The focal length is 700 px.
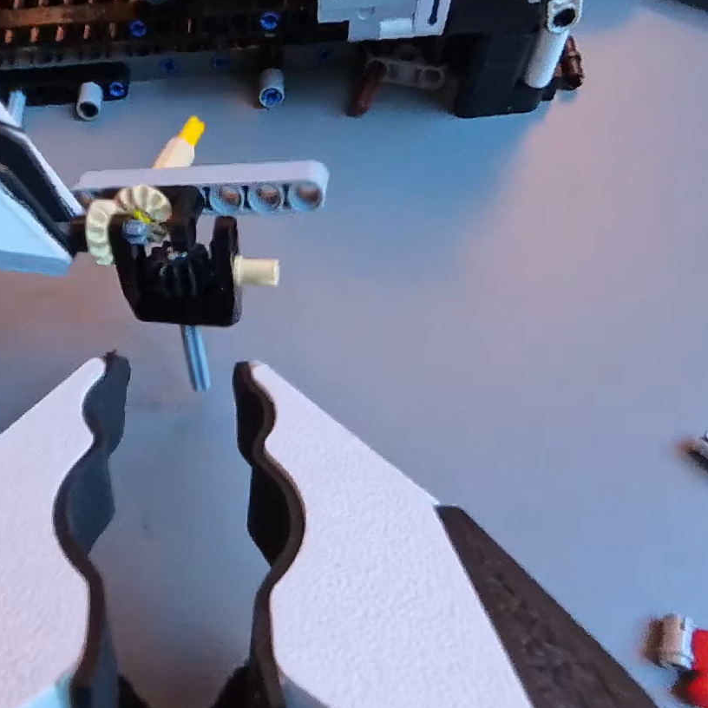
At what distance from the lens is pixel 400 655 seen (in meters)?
0.073

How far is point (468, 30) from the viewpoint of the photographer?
201 mm

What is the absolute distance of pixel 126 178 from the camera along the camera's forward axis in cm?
14.4

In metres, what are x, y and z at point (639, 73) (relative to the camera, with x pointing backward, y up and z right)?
(-0.235, 0.077, 0.075)

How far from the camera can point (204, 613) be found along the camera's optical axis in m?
0.146

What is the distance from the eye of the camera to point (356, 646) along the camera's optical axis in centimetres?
7.3

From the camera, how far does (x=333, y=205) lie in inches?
8.10

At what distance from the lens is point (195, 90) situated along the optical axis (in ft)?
0.737

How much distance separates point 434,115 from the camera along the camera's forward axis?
0.224m

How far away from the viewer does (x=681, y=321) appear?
7.63 inches
